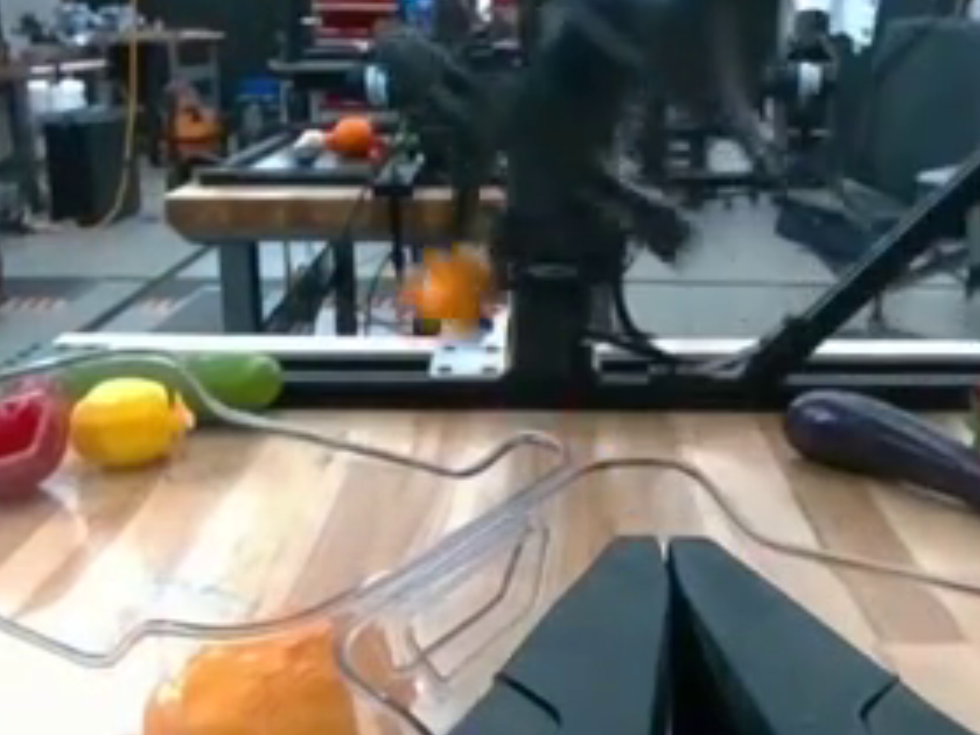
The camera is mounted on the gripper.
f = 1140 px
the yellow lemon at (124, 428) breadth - 5.6 centimetres
